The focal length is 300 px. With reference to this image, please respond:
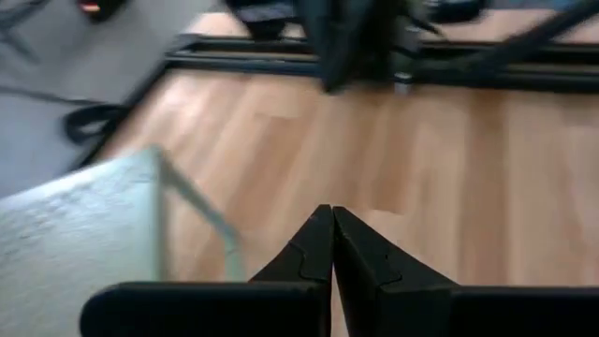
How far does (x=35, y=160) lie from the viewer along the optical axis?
1.868 m

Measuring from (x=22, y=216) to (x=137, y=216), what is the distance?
0.296 ft

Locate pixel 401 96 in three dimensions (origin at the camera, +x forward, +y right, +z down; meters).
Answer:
(0.409, 0.136, -0.100)

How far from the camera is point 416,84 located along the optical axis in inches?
16.40

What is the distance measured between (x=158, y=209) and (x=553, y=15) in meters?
0.420

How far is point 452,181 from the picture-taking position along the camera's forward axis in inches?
12.73

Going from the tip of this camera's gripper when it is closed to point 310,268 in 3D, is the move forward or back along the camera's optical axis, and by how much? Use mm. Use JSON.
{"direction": "back", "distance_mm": 47}

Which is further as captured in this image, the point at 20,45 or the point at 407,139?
the point at 20,45

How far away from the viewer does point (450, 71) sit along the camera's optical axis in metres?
0.390

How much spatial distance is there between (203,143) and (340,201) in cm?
21.9

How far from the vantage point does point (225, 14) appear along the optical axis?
639mm

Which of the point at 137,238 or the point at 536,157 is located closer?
the point at 137,238

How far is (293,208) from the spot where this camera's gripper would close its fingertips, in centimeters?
23.5

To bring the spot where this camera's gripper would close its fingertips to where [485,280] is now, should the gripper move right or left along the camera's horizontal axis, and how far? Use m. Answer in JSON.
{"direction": "right", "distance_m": 0.151}

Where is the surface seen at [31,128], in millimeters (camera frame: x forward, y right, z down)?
(2085, -1880, -294)

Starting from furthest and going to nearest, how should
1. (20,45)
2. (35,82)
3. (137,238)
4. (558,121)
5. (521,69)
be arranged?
(20,45) → (35,82) → (521,69) → (558,121) → (137,238)

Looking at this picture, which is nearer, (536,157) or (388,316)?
(388,316)

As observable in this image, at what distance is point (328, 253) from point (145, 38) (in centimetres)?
302.4

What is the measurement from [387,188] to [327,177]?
0.070 m

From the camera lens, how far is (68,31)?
2.920 m

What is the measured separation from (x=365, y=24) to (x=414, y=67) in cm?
23.4

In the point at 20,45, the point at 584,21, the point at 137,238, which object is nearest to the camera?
the point at 137,238

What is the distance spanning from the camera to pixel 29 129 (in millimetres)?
2082

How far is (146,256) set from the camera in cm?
16.6

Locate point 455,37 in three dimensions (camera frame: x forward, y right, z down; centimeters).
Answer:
(42.7, 21.9, -18.9)

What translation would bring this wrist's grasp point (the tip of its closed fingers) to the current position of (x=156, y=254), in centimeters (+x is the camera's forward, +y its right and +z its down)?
(5.8, -9.1, 2.7)

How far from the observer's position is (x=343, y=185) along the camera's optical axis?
1.139 feet
